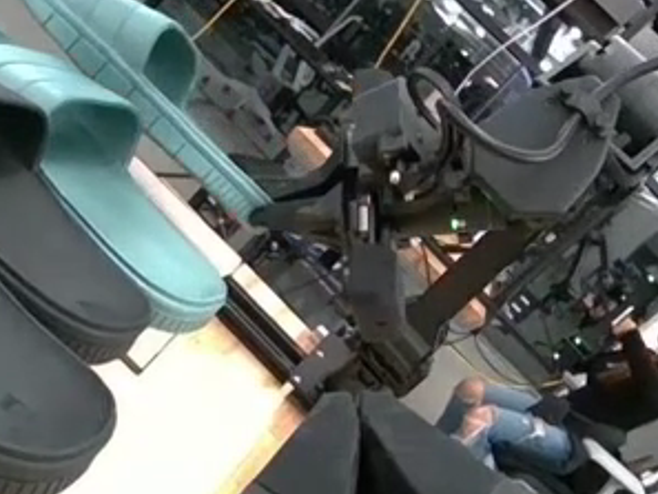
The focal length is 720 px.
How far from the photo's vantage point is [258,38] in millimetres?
4791

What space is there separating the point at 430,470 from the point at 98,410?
0.233 metres

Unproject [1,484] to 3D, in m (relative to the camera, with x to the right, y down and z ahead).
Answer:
(-0.115, 0.083, 0.241)

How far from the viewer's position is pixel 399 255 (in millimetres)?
468

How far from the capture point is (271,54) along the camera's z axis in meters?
4.777

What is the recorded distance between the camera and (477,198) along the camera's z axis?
433mm

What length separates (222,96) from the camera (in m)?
4.864

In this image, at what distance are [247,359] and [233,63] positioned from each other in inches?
168.25

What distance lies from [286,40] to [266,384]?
409.5cm

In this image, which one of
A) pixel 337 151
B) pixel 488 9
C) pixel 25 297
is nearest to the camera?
pixel 25 297

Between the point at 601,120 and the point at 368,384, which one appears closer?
the point at 601,120

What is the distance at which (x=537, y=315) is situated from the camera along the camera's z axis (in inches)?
108.62

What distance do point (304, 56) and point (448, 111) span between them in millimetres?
4379

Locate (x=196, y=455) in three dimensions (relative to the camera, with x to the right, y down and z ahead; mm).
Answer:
(-117, 183, 615)

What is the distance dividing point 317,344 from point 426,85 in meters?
0.580

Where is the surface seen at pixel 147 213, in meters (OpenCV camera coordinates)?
(-0.119, -0.021, 0.467)

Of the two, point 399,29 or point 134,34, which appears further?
point 399,29

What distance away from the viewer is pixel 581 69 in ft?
1.412

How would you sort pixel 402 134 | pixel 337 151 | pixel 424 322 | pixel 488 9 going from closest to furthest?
1. pixel 402 134
2. pixel 337 151
3. pixel 424 322
4. pixel 488 9

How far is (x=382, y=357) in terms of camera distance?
78.9 centimetres

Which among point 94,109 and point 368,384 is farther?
point 368,384

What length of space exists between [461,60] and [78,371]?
4574 millimetres

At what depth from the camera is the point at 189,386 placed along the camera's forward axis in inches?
27.26
